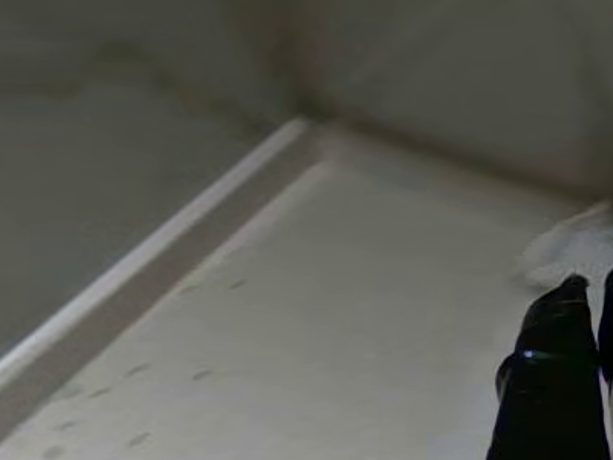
(1) How distant is the spot at pixel (276, 365) from the spot at pixel (230, 252) (inches)?
Solution: 5.6
(2) The spot at pixel (219, 253) and the spot at pixel (272, 385): which of them is farther from the lens?
Solution: spot at pixel (219, 253)
(3) If you stretched a string from the spot at pixel (272, 385) straight to the spot at pixel (45, 347), how long would it be (inches)?
Solution: 6.2
(4) please estimate depth for the spot at pixel (256, 307)
(Unit: inches)
Solution: 31.4
(5) How far into the scene is the spot at pixel (45, 347), counting from the camera (inches)?
Solution: 29.0
(6) how far is the spot at pixel (256, 307) from the spot at pixel (219, 253) in real life
(Unit: inches)
Solution: 3.0
(7) How far from the camera would you say the spot at pixel (276, 365) is (inches)?
Solution: 29.4
